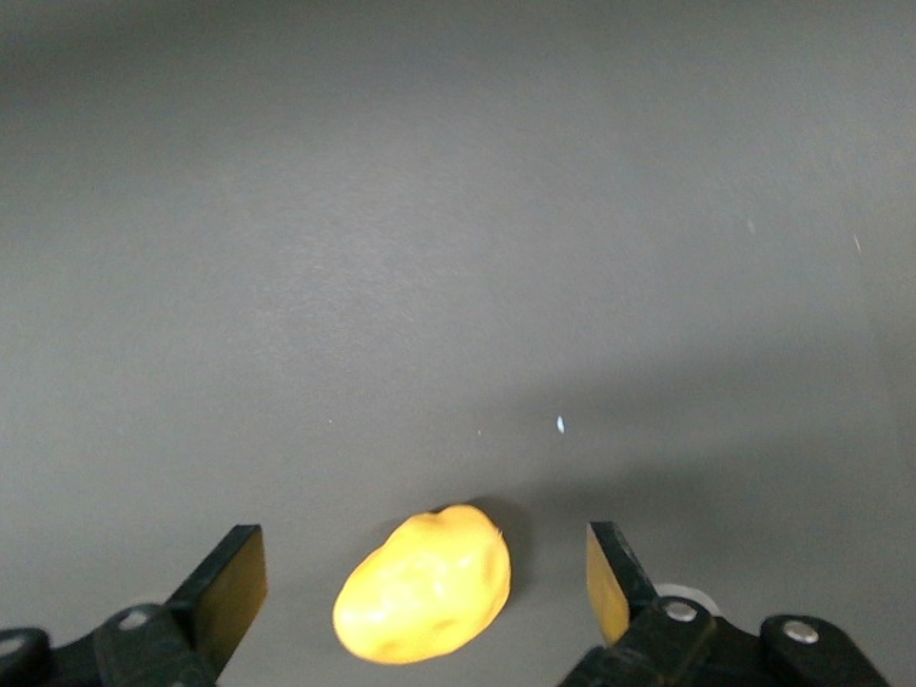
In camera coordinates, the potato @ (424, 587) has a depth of 25.4 centimeters.
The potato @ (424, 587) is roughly 6.1 centimeters across.
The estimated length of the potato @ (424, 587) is 8.8 centimeters.
